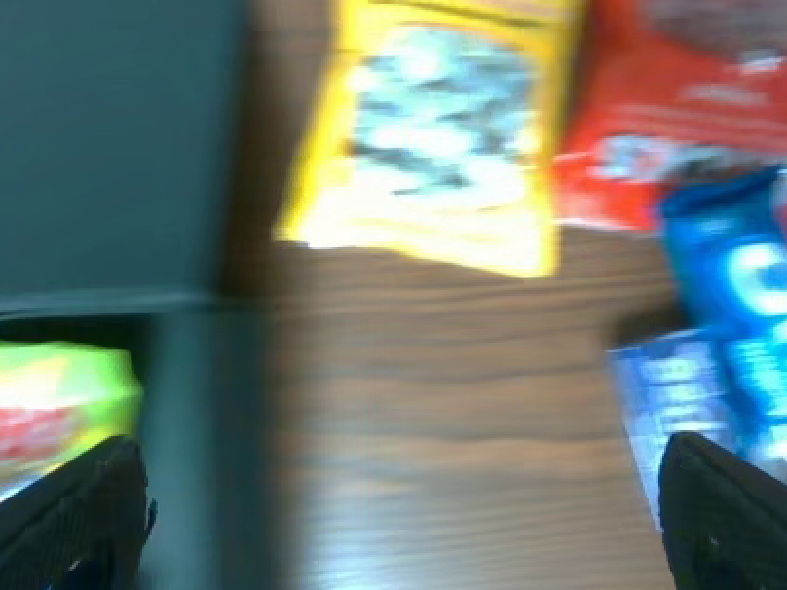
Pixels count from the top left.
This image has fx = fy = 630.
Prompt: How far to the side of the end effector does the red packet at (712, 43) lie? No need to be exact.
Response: 132 millimetres to the right

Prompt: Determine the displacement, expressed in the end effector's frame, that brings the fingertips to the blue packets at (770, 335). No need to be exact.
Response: 146 millimetres to the right / 59 millimetres down / 139 millimetres forward

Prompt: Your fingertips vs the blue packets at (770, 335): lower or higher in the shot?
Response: lower

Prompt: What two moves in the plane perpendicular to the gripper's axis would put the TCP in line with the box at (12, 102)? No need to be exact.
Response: 155 millimetres to the left / 22 millimetres up

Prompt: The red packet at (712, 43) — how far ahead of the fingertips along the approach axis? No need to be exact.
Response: 206 millimetres

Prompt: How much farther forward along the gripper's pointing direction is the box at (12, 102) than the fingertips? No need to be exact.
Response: 182 millimetres

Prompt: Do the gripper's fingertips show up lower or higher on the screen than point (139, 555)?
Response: higher

